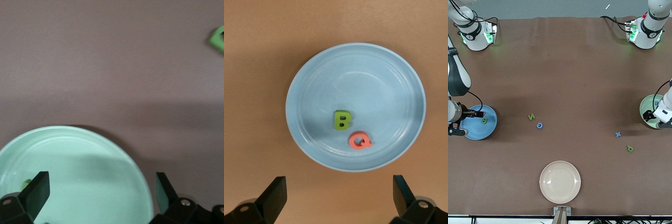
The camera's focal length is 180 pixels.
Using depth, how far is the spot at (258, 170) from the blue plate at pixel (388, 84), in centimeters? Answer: 27.2 centimetres.
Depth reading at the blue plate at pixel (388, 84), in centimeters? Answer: 25.4 centimetres.
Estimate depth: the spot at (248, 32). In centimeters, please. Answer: 24.7 centimetres.
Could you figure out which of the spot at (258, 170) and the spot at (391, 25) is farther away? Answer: The spot at (258, 170).
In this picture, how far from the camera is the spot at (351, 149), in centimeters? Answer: 29.8 centimetres.
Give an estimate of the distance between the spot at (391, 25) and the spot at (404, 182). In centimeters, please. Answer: 19.5 centimetres.
